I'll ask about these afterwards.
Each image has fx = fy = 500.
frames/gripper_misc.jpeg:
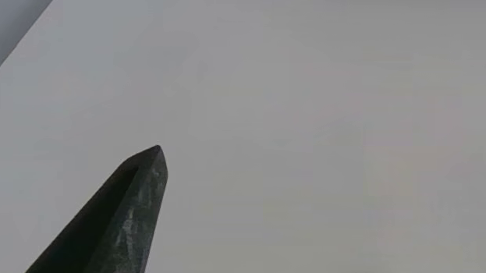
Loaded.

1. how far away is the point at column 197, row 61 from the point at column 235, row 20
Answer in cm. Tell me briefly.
Approximately 5.7 cm.
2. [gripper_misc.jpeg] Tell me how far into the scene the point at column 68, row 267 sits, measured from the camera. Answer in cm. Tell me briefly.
I'd estimate 8.5 cm.
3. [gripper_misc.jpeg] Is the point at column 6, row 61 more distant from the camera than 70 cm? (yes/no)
no
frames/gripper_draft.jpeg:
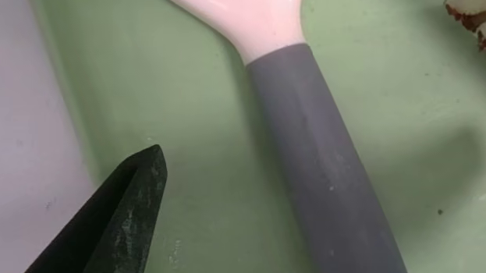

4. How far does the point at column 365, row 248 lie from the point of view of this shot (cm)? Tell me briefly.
Close to 12.4 cm.
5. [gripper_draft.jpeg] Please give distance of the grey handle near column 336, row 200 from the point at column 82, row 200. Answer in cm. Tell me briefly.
The distance is about 7.4 cm.
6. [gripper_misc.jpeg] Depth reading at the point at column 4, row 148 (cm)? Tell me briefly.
I'd say 30.2 cm.
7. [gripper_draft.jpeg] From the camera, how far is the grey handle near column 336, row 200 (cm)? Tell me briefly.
It's 12.5 cm away.
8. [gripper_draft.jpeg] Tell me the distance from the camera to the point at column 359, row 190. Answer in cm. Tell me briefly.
Somewhere near 12.6 cm.
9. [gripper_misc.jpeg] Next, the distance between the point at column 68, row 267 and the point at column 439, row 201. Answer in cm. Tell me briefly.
Just about 17.7 cm.
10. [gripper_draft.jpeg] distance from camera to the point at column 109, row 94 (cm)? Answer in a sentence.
The camera is 14.7 cm from the point at column 109, row 94.
